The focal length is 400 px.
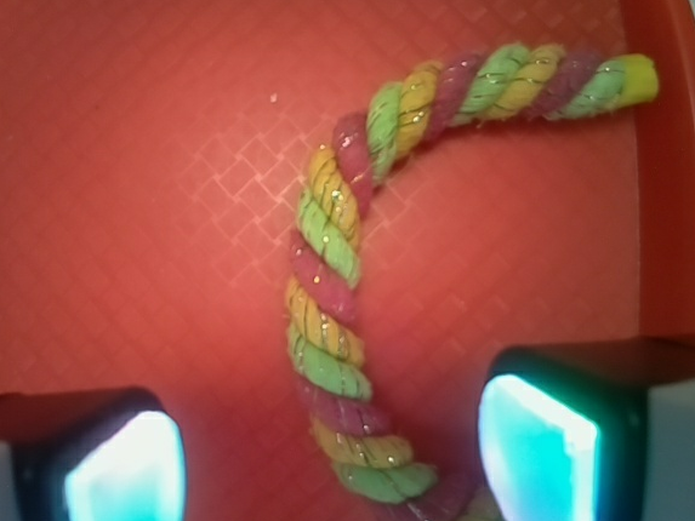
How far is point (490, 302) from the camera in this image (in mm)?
108

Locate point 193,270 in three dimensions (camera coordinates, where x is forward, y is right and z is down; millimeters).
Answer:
(107, -42, 3)

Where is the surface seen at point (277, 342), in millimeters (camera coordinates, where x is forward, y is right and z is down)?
(106, -19, 22)

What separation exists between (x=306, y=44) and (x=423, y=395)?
10.2cm

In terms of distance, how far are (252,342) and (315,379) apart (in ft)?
0.078

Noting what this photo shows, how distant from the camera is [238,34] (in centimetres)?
11.1

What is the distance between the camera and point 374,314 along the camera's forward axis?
107mm

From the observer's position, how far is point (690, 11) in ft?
0.332

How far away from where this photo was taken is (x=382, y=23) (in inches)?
4.38

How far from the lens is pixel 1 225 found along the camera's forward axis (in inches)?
4.20

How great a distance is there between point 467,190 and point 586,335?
0.051 meters

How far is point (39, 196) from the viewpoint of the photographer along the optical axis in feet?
0.352

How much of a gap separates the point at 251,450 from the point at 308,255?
0.056 metres

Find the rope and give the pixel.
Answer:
[330, 275]

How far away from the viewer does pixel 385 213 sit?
0.354ft
